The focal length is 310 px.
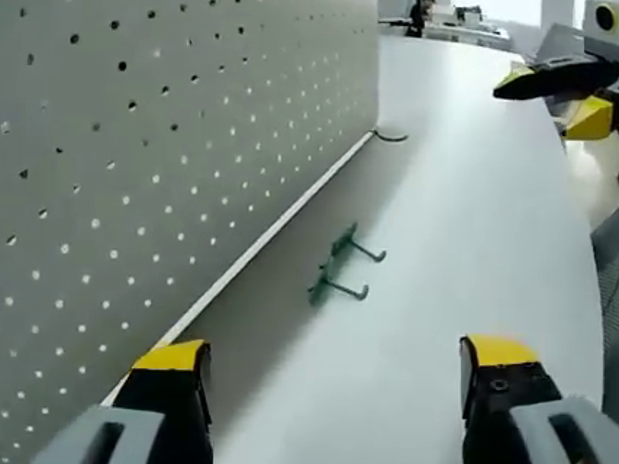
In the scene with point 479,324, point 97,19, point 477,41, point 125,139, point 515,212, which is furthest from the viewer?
point 477,41

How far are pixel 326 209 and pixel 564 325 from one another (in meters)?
0.28

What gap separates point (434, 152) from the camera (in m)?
0.43

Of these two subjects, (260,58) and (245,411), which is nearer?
(245,411)

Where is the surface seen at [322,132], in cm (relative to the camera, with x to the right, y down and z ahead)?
(1.5, -11.8, 35.2)

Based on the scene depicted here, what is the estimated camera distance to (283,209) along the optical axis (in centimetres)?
33.1

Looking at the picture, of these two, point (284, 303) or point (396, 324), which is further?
point (284, 303)

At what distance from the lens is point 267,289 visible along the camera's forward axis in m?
0.27

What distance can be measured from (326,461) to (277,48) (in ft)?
1.06

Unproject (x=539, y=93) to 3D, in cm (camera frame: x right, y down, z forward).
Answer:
(20.3, -11.7, 19.3)

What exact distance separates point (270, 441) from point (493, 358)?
6.38 inches

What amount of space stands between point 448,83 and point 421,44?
0.84 m

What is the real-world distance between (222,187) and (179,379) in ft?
0.60

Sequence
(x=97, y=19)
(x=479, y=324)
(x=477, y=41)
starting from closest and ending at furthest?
(x=97, y=19) → (x=479, y=324) → (x=477, y=41)

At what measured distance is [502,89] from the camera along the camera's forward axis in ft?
0.67

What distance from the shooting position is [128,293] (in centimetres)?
18.8

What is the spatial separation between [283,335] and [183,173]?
0.14 m

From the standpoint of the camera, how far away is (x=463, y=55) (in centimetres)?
108.8

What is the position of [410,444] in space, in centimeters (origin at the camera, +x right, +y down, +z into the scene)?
(6.3, 14.3, 15.9)

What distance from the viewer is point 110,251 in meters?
0.17

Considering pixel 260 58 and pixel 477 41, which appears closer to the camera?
pixel 260 58

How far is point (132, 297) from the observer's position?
0.19m

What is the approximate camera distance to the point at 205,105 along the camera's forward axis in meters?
0.20
